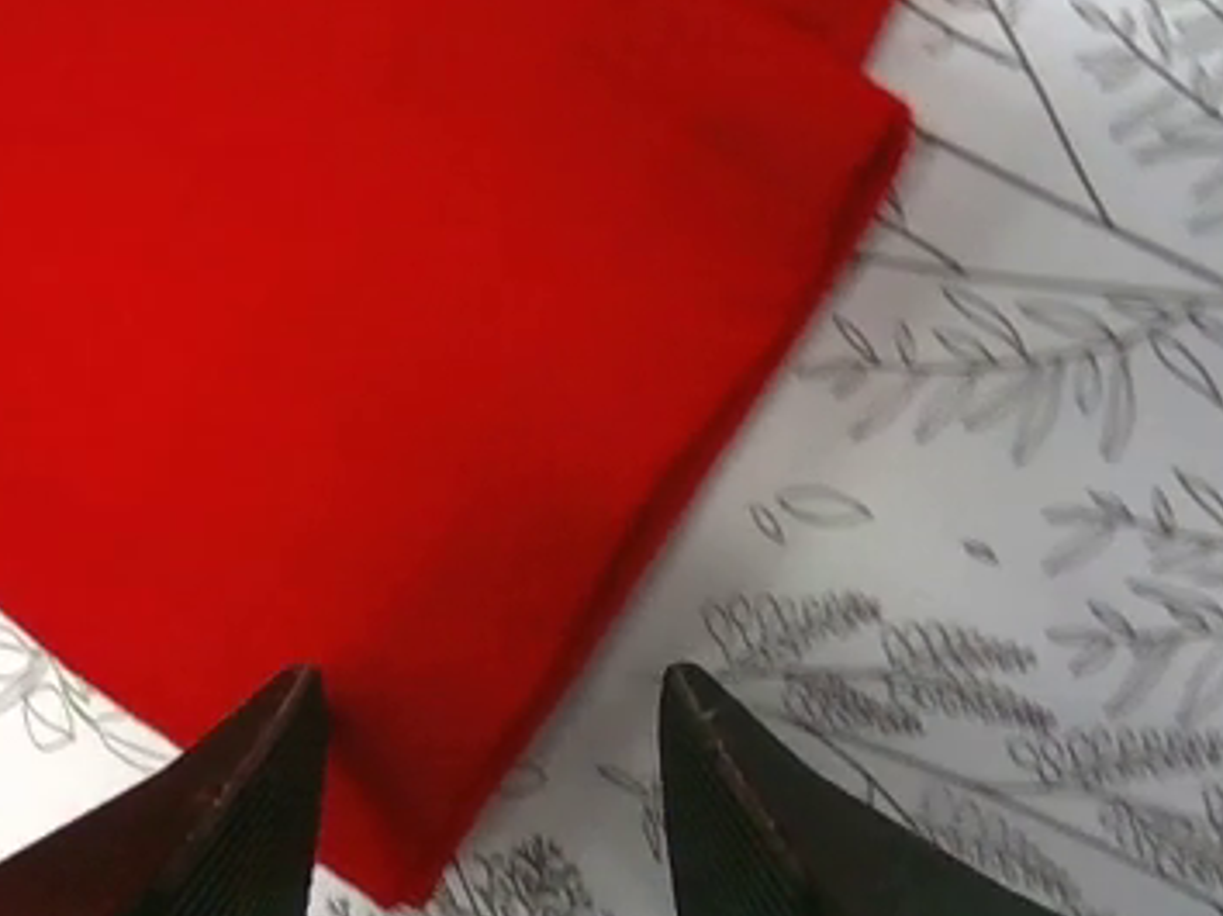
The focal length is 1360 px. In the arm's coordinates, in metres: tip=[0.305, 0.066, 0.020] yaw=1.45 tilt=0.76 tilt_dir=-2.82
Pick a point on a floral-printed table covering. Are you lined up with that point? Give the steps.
Floral-printed table covering: at (1148, 540)
Going straight down, the gripper lands at: (517, 673)
Gap right in the picture: about 0.065 m
Gap up in the picture: about 0.020 m
Picture right, in the arm's axes = (cos(yaw), sin(yaw)) = (cos(1.45), sin(1.45)) = (0.121, 0.993)
Picture up, in the arm's axes = (-sin(yaw), cos(yaw)) = (-0.993, 0.121)
Move = gap right * picture right + gap up * picture up = 0.065 * (0.121, 0.993) + 0.020 * (-0.993, 0.121) = (-0.012, 0.067) m
Goal = tip + move = (0.305, 0.066) + (-0.012, 0.067) = (0.293, 0.133) m
Distance to move = sqrt((-0.012)^2 + 0.067^2) = 0.068 m
Lined up (within 0.02 m)? 0.068 >= 0.02, so no
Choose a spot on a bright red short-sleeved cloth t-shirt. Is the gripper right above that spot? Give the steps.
Bright red short-sleeved cloth t-shirt: at (288, 236)
Going straight down, the gripper lands at: (517, 673)
Gap right in the picture: about -0.027 m
Gap up in the picture: about 0.049 m
Picture right, in the arm's axes = (cos(yaw), sin(yaw)) = (cos(1.45), sin(1.45)) = (0.121, 0.993)
Picture up, in the arm's axes = (-sin(yaw), cos(yaw)) = (-0.993, 0.121)
Move = gap right * picture right + gap up * picture up = -0.027 * (0.121, 0.993) + 0.049 * (-0.993, 0.121) = (-0.052, -0.021) m
Goal = tip + move = (0.305, 0.066) + (-0.052, -0.021) = (0.253, 0.045) m
Distance to move = sqrt((-0.052)^2 + (-0.021)^2) = 0.056 m
Lined up (within 0.02 m)? 0.056 >= 0.02, so no
